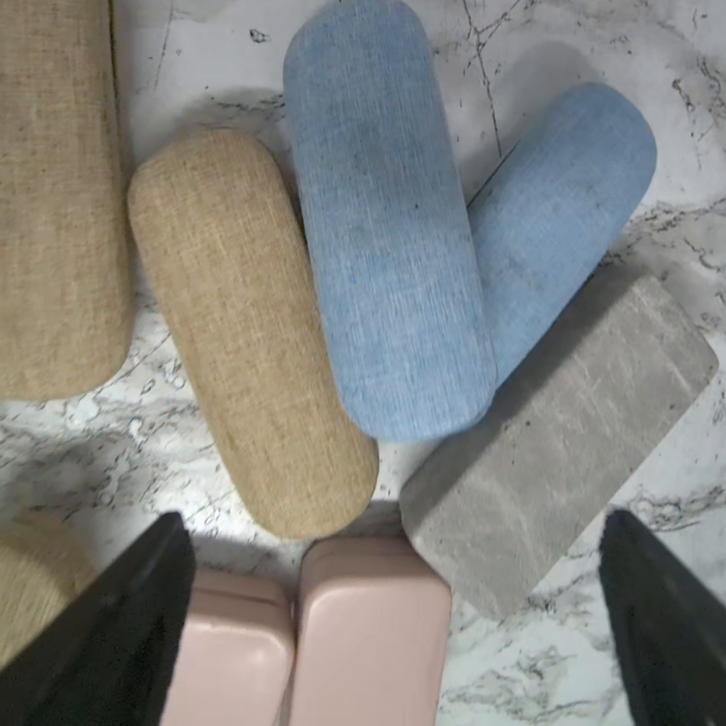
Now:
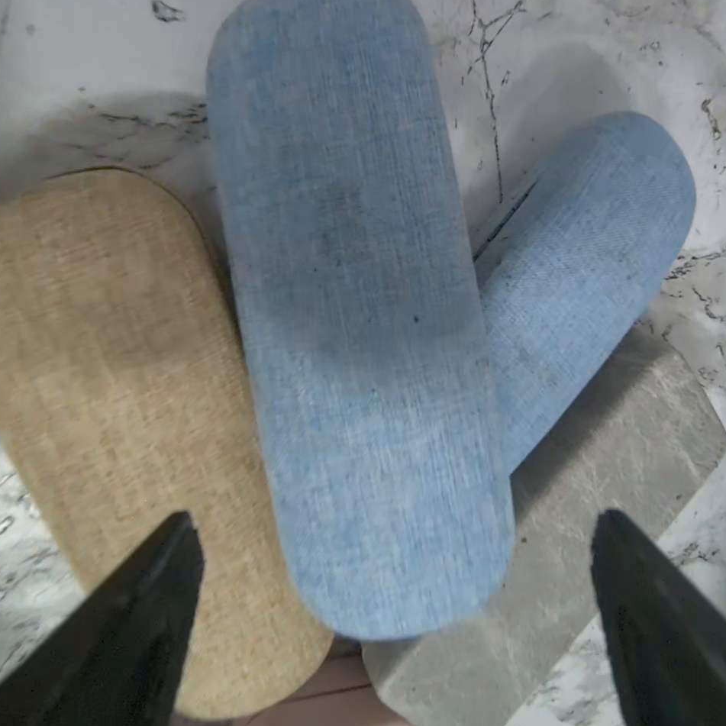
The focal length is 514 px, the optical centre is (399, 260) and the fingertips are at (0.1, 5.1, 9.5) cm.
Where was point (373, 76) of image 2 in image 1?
[386, 56]
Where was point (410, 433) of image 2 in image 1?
[414, 282]
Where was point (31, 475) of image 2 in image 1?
[175, 320]
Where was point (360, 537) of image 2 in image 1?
[382, 356]
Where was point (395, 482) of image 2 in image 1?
[405, 316]
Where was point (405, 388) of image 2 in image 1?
[410, 252]
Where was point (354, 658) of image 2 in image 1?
[395, 517]
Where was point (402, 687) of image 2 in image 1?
[432, 538]
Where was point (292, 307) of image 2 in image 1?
[336, 203]
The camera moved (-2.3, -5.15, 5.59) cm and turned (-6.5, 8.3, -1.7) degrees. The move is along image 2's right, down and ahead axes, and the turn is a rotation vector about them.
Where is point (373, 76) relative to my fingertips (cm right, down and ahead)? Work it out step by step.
Same point in image 1: (386, 56)
Lens distortion: small, but non-square pixels can throw off triangulation
Estimated depth ≈ 12.4 cm
Right of the camera ≈ -0.6 cm
Down from the camera ≈ -4.1 cm
Offset = (right, down, depth) - fingertips = (-0.6, -4.1, 12.4) - (0.1, 5.1, 9.5) = (-0.7, -9.2, 2.9) cm
If I closed now, would that point be between the fingertips? no
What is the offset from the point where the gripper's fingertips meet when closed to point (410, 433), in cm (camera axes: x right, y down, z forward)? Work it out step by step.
Same point in image 1: (414, 282)
Lens distortion: small
Corrected for the turn = (414, 282) rotated by (6.5, -8.3, 1.7) degrees = (339, 223)
Parallax in y = 223 - 433 = -210 px
Pixels from centre = 223 - 260 = -37 px
Depth = (focal length · move down - pixels from centre · move ahead) / parallax = (514 · (-5.15) - (-37) · 5.59) / (-210) = (-2647.1 - (-206.83)) / (-210) = -2440.27 / (-210) = 11.6 cm
Right of the camera ≈ 0.2 cm
Down from the camera ≈ 3.6 cm
Offset = (right, down, depth) - fingertips = (0.2, 3.6, 11.6) - (0.1, 5.1, 9.5) = (0.1, -1.5, 2.1) cm
If I closed now, would that point be between the fingertips? no
